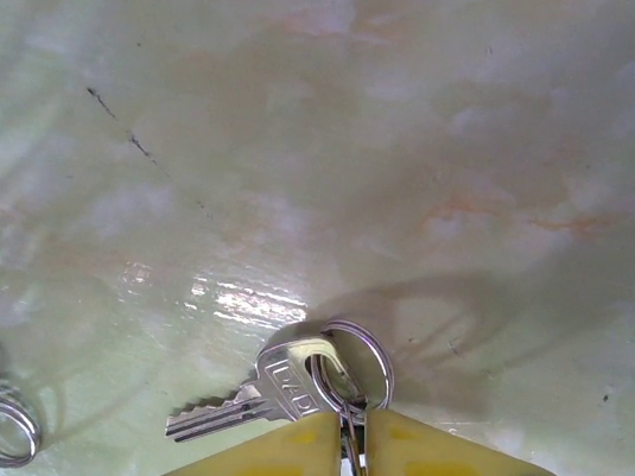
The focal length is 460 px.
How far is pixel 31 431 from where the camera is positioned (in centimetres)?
12.9

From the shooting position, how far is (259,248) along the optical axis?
3.92 inches

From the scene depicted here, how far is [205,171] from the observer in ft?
0.320

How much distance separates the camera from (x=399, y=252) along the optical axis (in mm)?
93

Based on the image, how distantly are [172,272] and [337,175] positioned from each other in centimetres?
4.4

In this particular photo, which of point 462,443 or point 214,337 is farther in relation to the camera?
point 214,337

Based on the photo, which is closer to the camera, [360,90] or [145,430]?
[360,90]

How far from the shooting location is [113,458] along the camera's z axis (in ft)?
0.411

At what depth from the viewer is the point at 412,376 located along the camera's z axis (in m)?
0.100

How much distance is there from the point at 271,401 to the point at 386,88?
0.073 metres

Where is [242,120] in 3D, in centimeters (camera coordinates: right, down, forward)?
(-1.5, -2.3, 9.3)

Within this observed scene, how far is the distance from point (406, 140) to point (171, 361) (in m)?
0.075

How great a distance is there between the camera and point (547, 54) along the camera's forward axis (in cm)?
7.8

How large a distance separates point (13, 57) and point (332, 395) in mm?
99

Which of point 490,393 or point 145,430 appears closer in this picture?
point 490,393

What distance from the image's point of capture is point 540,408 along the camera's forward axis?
0.095 metres

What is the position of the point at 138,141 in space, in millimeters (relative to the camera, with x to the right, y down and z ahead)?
(-37, -20, 99)
